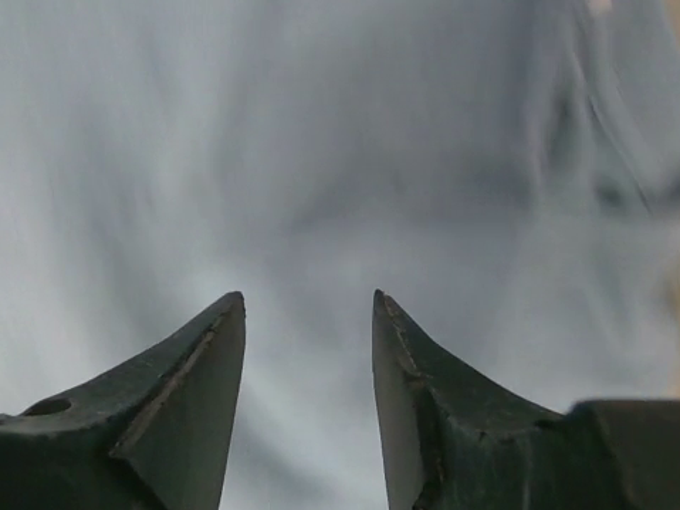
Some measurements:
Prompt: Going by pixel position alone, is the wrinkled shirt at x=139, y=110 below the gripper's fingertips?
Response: No.

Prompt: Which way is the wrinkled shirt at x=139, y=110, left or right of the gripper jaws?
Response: Confirmed: left.

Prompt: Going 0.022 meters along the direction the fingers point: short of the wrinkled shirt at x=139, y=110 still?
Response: Yes

